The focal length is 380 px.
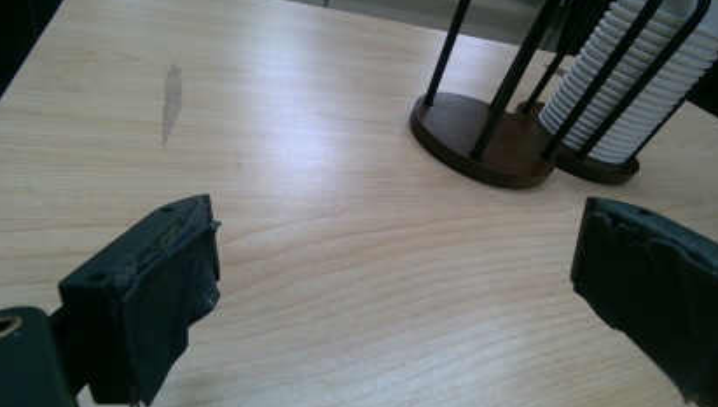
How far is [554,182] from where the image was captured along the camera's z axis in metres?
0.27

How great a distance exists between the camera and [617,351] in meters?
0.17

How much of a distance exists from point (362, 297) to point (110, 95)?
17.7cm

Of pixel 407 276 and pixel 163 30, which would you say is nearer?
pixel 407 276

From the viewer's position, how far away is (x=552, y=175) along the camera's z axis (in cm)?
27.8

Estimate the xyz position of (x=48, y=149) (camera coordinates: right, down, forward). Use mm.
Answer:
(-137, -24, 165)

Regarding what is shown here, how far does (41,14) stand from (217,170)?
1.24 meters

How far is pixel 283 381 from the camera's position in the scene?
0.390 feet

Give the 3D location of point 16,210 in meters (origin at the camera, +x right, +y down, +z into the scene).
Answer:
(-0.127, 0.003, 0.138)

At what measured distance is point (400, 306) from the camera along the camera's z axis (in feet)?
0.50

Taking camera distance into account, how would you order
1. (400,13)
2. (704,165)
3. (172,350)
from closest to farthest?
(172,350), (704,165), (400,13)

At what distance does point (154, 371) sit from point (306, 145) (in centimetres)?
16.6

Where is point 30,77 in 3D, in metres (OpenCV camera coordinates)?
(-0.174, -0.067, 0.198)

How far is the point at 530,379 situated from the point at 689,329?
9.3 cm

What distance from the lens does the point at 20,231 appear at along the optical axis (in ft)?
0.43

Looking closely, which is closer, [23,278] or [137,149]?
[23,278]

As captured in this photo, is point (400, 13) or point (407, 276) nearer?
point (407, 276)

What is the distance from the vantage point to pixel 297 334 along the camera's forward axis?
0.13 metres

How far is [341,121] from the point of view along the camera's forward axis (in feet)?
0.83

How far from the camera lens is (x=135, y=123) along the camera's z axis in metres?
0.19

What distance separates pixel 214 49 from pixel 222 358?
240mm

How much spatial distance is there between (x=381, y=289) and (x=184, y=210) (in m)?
0.10

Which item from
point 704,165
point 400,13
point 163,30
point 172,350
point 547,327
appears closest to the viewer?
point 172,350
